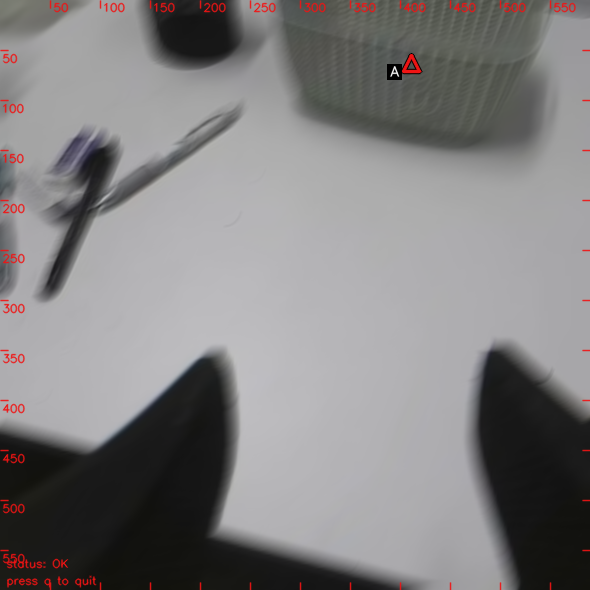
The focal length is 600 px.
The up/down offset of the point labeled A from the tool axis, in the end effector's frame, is 3 centimetres up.
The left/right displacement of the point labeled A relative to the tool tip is 4 centimetres right.
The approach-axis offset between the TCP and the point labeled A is 35 centimetres.
